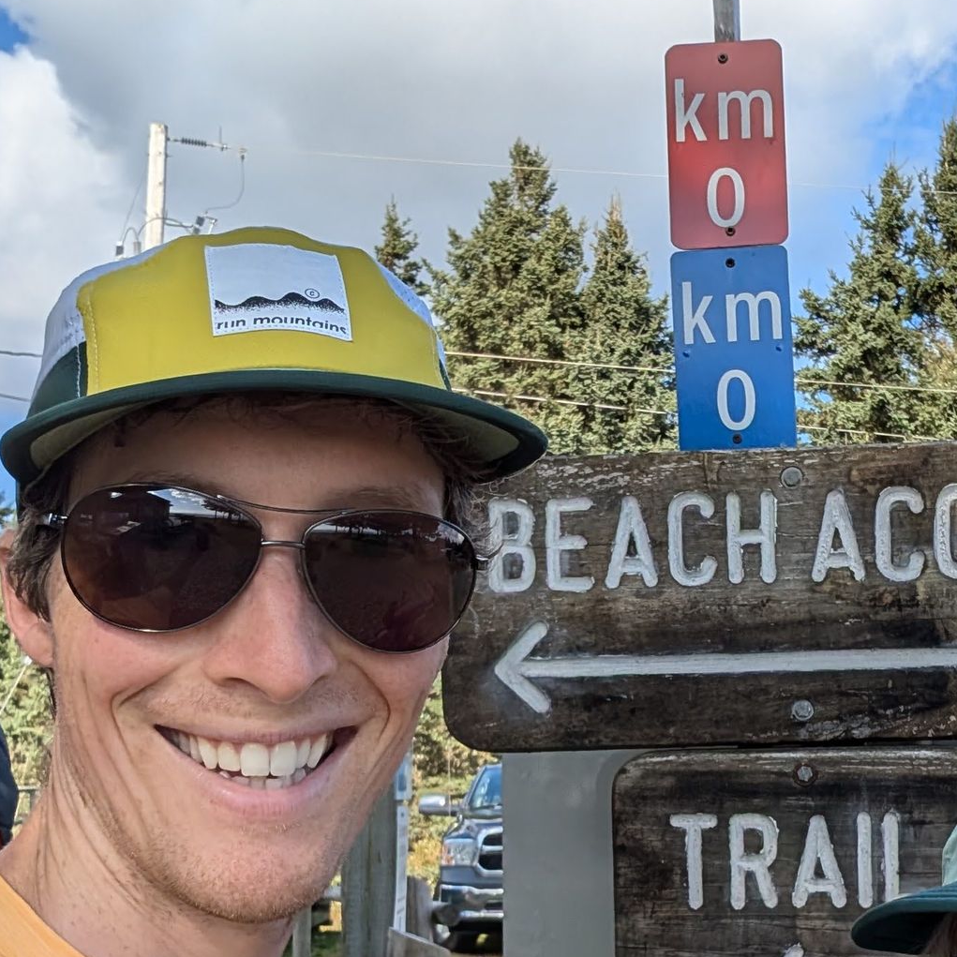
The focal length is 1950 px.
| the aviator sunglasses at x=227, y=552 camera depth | 29 inches |
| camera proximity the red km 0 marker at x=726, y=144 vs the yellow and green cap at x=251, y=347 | the yellow and green cap |
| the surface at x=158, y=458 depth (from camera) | 29 inches |
